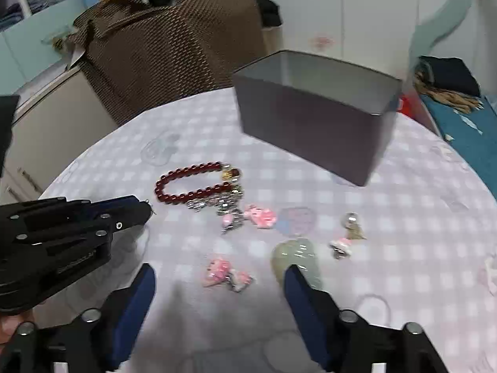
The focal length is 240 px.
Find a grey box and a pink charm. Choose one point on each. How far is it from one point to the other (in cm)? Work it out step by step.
Grey box: at (325, 110), depth ≈ 15.5 cm
Pink charm: at (218, 269), depth ≈ 15.4 cm
Difference in the image plane ≈ 13.5 cm
Depth difference = 15.5 - 15.4 = 0.1 cm
Total distance = sqrt(difference in the image plane^2 + depth difference^2) = sqrt(13.5^2 + 0.1^2) = 13.5 cm
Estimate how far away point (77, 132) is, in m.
0.732
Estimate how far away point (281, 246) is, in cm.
15.4
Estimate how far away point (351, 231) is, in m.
0.153
